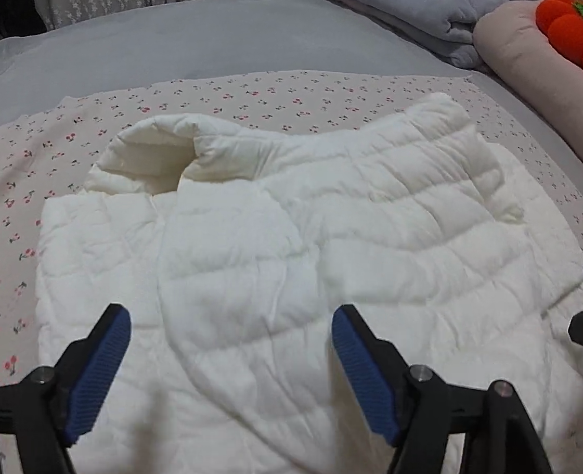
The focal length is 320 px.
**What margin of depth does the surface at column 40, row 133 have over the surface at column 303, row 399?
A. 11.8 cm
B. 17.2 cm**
B

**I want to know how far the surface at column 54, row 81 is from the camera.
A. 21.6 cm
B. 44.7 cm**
B

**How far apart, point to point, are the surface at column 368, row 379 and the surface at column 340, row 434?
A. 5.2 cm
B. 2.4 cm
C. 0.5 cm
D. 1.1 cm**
A

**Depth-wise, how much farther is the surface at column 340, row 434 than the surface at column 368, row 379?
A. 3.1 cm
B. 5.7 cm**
A

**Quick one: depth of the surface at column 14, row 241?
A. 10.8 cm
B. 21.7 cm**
B

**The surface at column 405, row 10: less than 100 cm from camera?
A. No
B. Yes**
B

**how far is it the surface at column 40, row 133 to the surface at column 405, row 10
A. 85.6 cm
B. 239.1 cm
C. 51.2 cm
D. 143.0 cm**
A

